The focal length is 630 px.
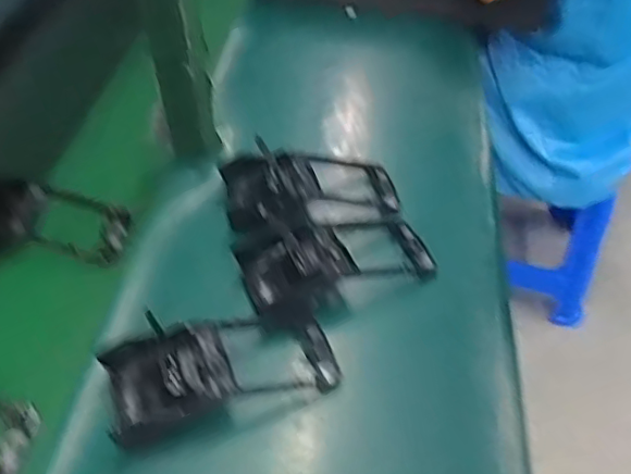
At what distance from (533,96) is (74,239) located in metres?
0.83

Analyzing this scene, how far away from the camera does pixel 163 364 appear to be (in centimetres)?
48.8

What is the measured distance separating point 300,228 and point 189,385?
0.612ft

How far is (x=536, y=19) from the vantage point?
1023 mm

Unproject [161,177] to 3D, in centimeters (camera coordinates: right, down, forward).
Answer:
(-16.7, -6.4, 68.0)

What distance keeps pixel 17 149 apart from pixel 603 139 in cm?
97.1

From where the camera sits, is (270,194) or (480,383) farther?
(270,194)

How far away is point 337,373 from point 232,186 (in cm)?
24.5

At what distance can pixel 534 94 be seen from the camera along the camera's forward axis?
1.10 meters

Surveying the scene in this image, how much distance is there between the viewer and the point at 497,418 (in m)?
0.49

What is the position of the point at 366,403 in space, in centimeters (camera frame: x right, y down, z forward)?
(4.1, 13.5, 50.6)

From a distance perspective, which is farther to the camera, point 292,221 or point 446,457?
point 292,221

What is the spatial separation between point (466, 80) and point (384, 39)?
14.4cm

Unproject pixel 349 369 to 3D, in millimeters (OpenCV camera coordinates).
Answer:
(28, 109, 518)

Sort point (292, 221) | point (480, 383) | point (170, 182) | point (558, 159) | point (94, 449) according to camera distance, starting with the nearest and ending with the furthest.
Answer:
point (94, 449)
point (480, 383)
point (292, 221)
point (170, 182)
point (558, 159)

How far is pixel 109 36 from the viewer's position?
948 mm

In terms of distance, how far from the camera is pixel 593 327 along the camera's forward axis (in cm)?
135.2

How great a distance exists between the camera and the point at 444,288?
1.970ft

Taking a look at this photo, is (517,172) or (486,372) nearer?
(486,372)

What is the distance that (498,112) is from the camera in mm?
1148

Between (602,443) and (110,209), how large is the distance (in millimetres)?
1066

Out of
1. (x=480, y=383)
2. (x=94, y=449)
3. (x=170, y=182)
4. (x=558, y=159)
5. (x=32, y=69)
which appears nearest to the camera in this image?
(x=94, y=449)

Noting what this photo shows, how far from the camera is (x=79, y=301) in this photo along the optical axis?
1.869 feet
